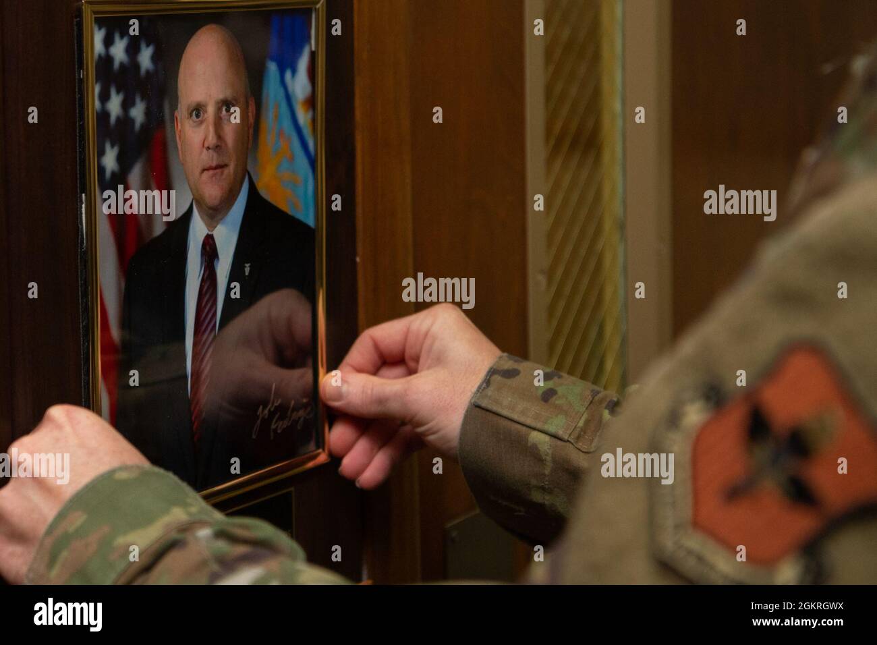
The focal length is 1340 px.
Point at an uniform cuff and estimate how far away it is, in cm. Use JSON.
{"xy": [114, 525], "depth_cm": 58.5}
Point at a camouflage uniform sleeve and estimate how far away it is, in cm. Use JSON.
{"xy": [162, 540], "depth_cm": 57.2}
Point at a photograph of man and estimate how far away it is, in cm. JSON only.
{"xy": [218, 294], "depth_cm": 79.7}
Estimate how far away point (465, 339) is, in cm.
85.1
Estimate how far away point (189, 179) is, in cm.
77.0
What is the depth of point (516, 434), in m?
0.820
